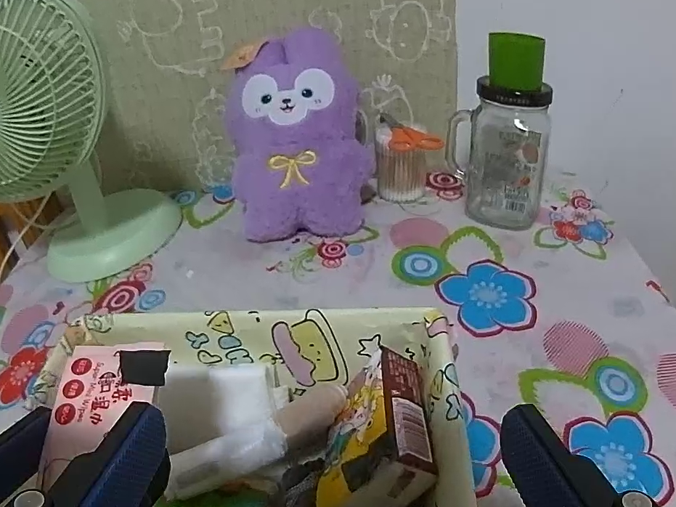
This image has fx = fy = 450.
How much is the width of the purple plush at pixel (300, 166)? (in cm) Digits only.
12.0
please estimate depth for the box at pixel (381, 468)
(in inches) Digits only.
5.8
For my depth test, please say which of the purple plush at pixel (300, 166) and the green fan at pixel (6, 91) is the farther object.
purple plush
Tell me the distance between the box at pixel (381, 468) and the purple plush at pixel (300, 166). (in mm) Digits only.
312
